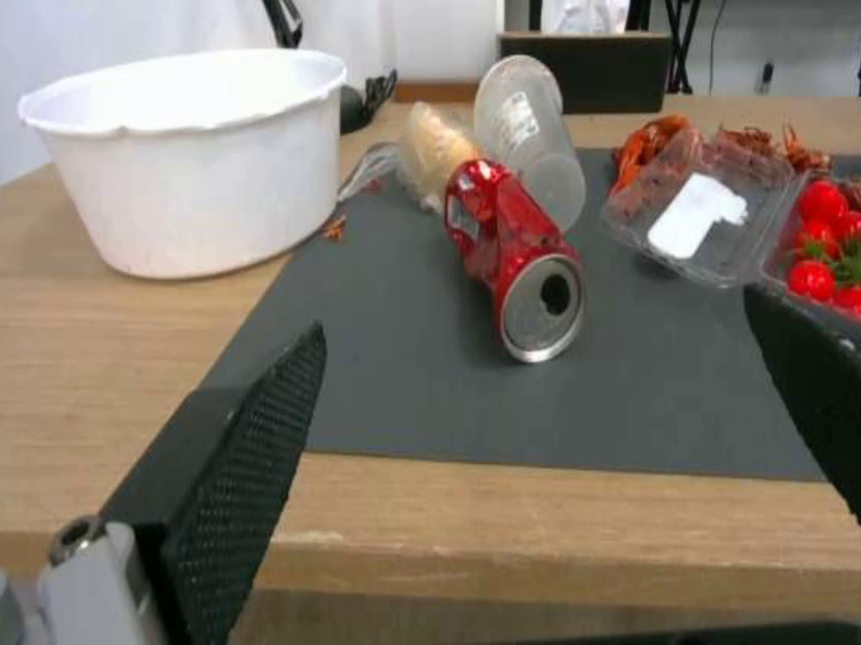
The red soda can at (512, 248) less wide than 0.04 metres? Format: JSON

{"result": false}

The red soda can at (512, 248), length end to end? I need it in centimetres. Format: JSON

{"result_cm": 13.5}

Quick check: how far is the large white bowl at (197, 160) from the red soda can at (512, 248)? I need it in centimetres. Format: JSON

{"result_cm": 21.3}

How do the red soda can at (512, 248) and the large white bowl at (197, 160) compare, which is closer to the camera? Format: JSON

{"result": "red soda can"}

